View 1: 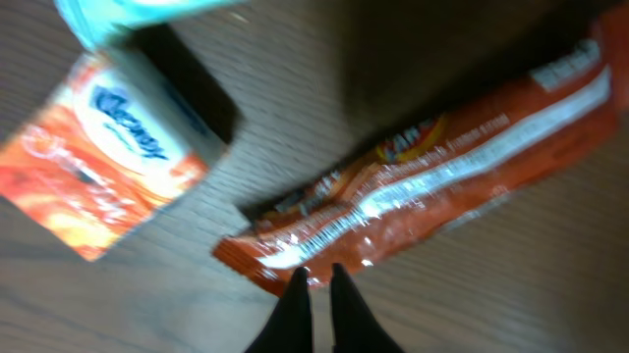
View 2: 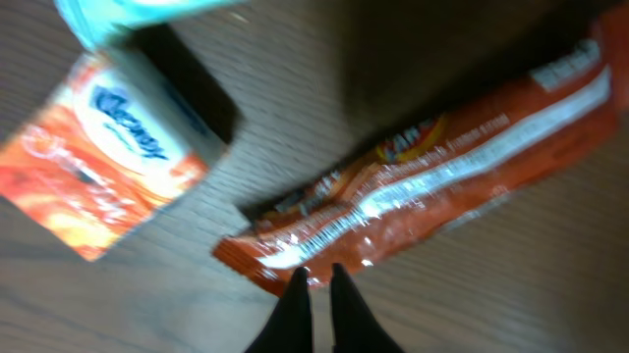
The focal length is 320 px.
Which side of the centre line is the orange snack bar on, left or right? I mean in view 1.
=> left
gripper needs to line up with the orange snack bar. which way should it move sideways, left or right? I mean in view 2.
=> left
